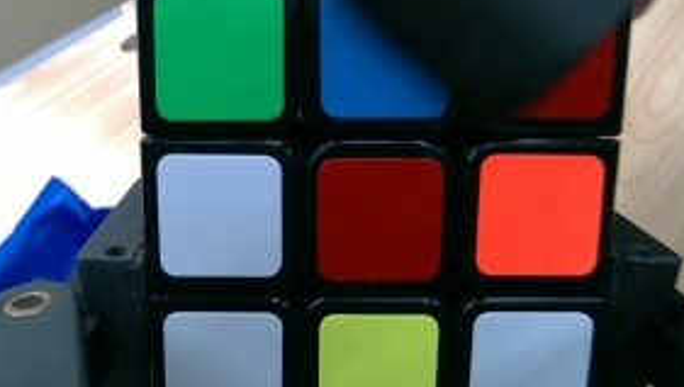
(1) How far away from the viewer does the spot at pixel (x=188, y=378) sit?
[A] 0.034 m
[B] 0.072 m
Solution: B
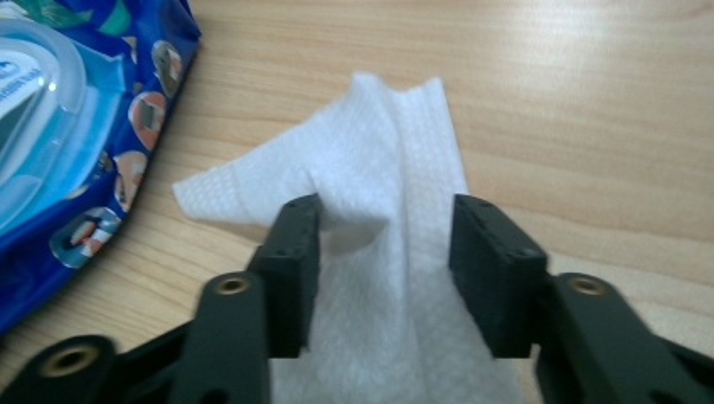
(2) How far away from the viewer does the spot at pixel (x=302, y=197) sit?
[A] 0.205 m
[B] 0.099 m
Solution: B
